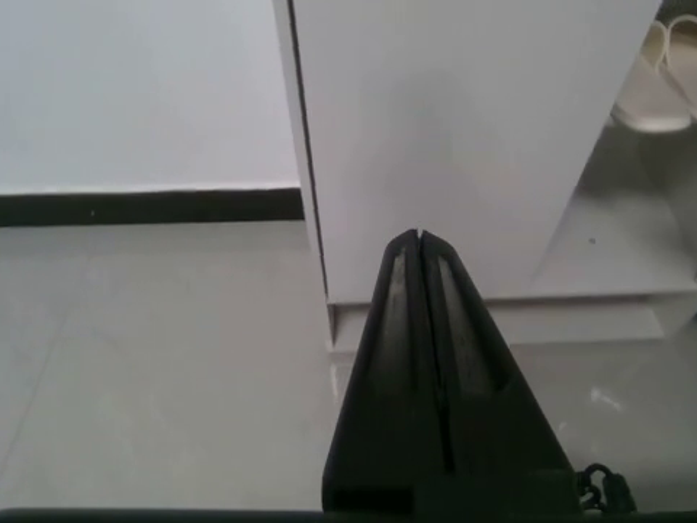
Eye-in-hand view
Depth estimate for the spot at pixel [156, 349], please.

58.3 cm

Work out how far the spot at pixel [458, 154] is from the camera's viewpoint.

33.8 cm

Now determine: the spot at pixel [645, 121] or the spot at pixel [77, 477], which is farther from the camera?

the spot at pixel [77, 477]

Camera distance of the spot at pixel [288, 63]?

28.3 cm

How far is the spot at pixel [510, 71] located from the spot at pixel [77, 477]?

55.9 cm

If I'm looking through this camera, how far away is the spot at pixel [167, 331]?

59.4 cm

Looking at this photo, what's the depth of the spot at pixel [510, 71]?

28.9 cm

